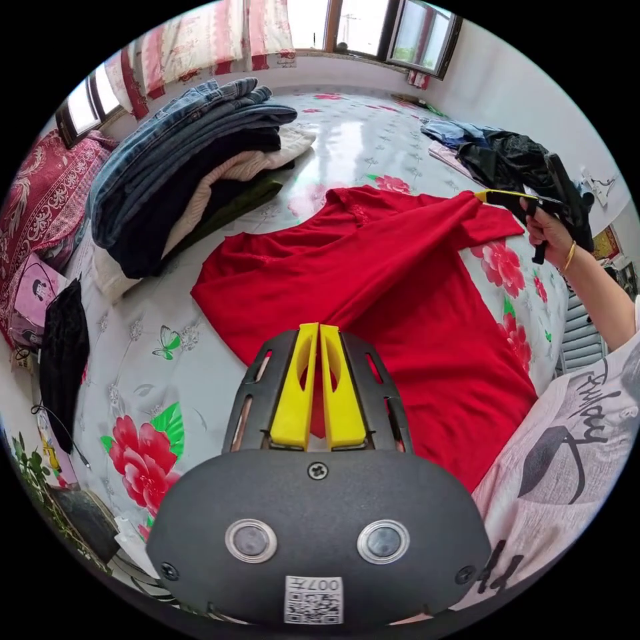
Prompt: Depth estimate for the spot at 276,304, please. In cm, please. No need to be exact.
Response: Around 23 cm.

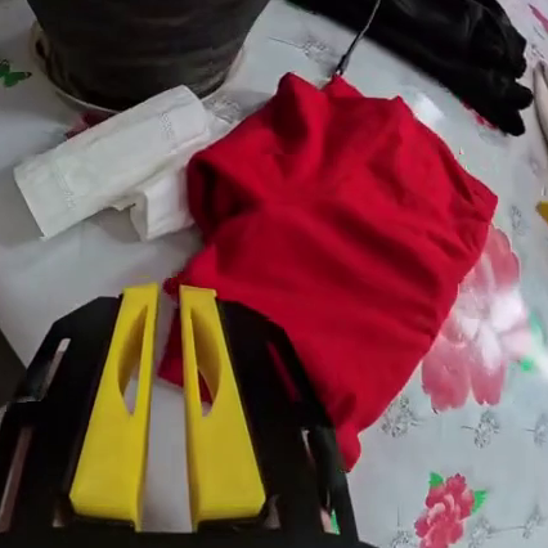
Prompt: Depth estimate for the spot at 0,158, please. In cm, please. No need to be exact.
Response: Around 24 cm.

